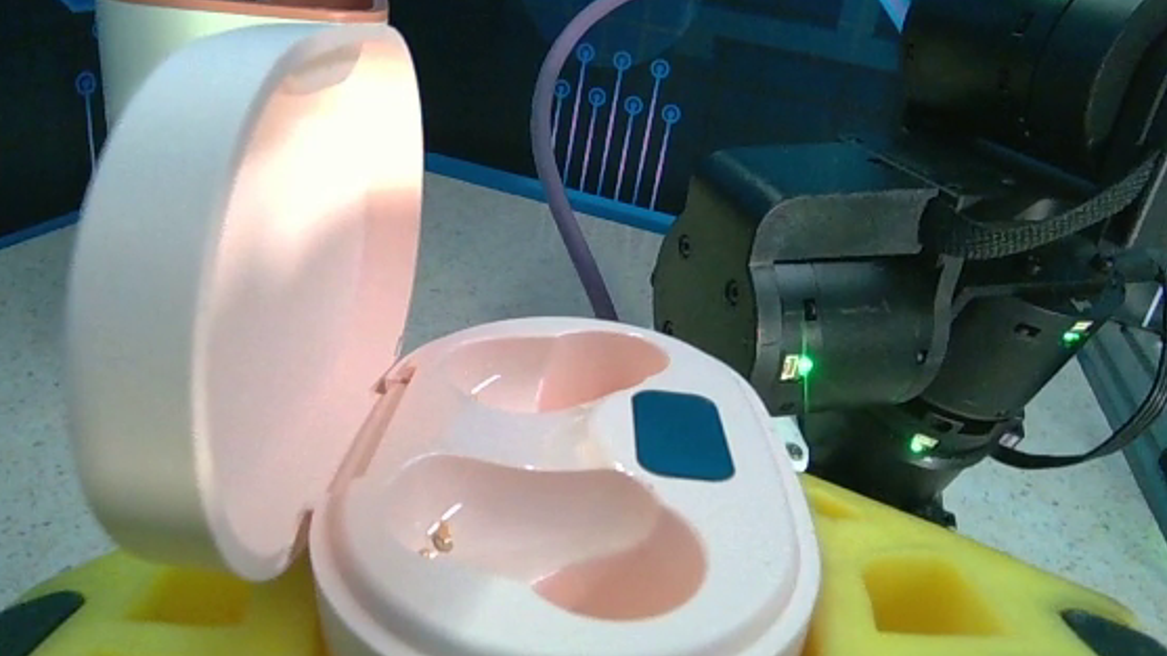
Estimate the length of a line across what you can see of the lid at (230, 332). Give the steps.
Physical size ~ 4.2 cm
Edges: (188, 559), (288, 26)
Size in pixels = sqrt((288 - 188)**2 + (559 - 26)**2) = 542 px
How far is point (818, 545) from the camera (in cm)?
7.5
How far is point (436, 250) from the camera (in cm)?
62.5
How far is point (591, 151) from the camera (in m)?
0.805
